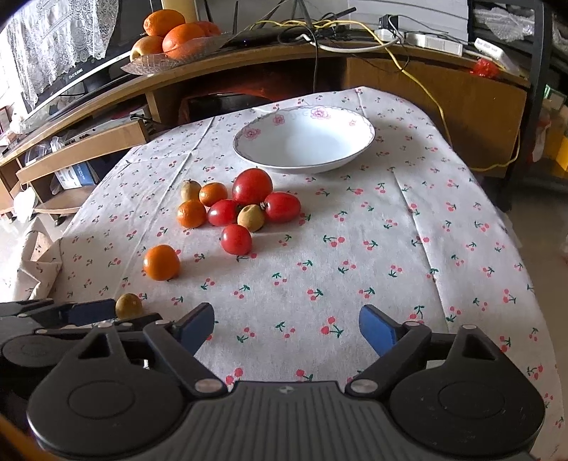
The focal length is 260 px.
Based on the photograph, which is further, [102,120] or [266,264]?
[102,120]

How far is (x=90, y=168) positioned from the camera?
63.7cm

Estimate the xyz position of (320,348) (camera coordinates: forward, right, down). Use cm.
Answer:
(17.3, 2.4, 7.1)

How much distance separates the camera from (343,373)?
158 millimetres

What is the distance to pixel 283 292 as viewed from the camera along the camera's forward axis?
0.681 ft

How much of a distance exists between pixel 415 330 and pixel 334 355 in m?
0.10

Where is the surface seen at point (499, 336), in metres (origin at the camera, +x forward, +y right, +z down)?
(0.145, 0.164, 0.069)

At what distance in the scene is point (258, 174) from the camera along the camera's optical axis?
0.839 ft

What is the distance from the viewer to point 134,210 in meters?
0.31

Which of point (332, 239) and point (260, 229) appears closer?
point (332, 239)

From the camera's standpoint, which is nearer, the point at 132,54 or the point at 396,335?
the point at 396,335

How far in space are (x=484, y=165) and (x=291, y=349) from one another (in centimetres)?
60.4

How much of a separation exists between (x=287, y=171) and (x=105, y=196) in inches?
11.92

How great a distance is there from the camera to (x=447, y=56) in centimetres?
34.5

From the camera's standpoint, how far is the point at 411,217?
237 mm

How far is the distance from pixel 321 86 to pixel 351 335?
601 mm

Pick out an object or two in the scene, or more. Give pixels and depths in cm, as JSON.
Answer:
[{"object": "brown fruit", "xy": [129, 305], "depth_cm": 19.2}, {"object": "bowl", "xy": [304, 140], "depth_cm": 35.4}]

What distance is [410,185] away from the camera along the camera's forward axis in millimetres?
268
